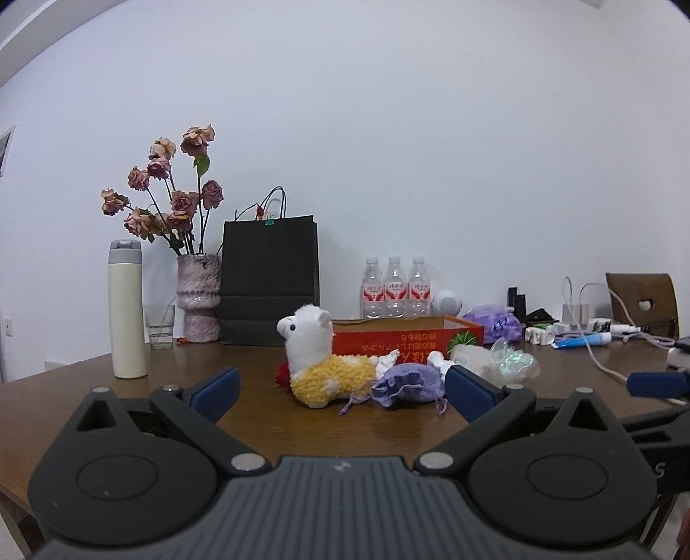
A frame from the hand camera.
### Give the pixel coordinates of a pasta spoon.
not in this picture

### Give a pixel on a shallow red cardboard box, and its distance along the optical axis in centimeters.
(409, 340), 49.4cm

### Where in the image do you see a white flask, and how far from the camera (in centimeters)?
(126, 310), 42.2cm

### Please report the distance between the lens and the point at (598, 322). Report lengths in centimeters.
~68.6cm

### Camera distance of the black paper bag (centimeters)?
~77.9cm

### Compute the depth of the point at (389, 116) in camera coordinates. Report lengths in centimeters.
~88.5cm

